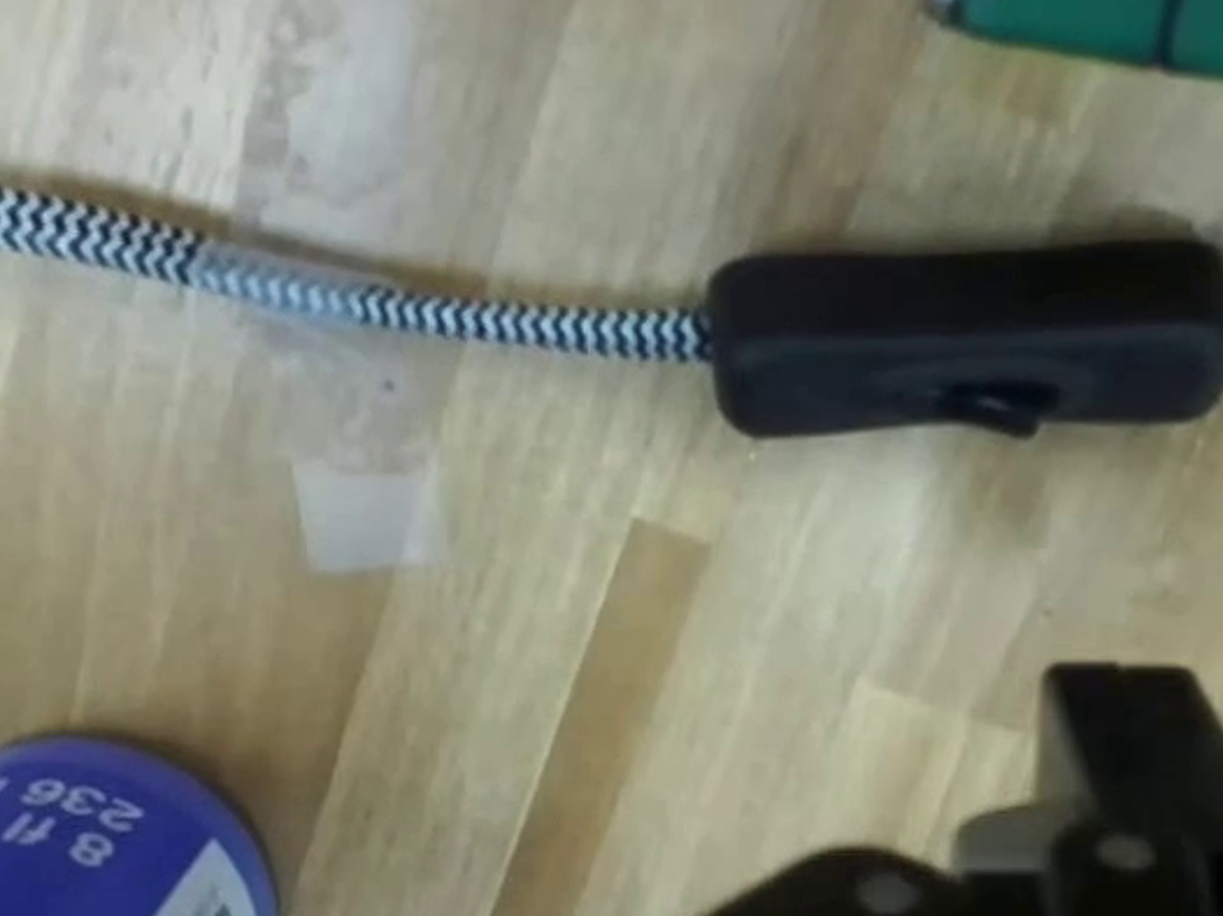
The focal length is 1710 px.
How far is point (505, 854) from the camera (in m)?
0.229
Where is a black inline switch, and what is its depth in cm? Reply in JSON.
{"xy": [1019, 338], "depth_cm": 18.6}
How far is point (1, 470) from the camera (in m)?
0.213
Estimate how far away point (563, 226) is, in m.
0.202
